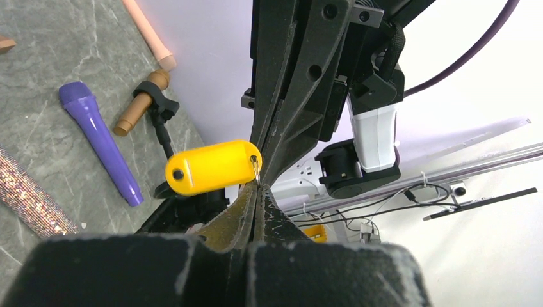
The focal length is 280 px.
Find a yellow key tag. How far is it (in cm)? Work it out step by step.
Position in the image: (212, 167)
Edges: (166, 177), (261, 157)
Apparent size = √((261 − 166)² + (177 − 157)²) = 97 px
True size ≈ 5.0 cm
Distance from the camera = focal length × true size ÷ apparent size = 280 × 5.0 ÷ 97 = 14.4 cm
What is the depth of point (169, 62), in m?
0.749
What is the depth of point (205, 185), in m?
0.142
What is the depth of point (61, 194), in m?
0.416
